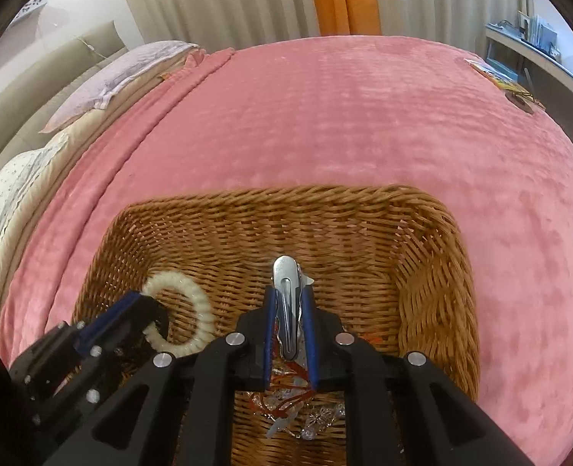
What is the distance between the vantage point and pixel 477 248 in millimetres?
159

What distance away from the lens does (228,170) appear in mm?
285

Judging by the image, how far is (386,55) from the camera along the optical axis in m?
0.498

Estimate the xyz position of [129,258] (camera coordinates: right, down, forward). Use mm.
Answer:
(-158, 24, 197)

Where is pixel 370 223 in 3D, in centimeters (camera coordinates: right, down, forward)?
(5.5, -0.6, 14.7)

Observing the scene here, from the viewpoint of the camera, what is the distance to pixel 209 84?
580 millimetres

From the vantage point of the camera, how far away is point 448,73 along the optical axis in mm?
392

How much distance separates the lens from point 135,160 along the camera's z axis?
390 mm

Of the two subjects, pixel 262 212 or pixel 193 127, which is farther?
pixel 193 127

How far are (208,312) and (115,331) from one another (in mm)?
75

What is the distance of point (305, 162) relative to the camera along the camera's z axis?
0.262m

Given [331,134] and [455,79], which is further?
[455,79]

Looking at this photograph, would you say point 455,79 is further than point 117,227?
Yes

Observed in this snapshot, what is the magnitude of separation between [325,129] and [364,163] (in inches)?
3.53

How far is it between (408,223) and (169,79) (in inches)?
39.18

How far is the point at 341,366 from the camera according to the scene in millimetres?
68

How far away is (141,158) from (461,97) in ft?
2.119

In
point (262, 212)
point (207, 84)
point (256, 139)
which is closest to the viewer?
point (262, 212)

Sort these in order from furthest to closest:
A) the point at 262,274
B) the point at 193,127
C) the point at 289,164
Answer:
the point at 193,127
the point at 289,164
the point at 262,274

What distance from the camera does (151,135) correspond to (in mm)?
447

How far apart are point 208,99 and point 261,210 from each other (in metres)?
0.482

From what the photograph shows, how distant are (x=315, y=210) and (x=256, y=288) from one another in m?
0.075

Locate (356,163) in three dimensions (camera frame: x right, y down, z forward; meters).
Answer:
(0.077, -0.077, 0.245)
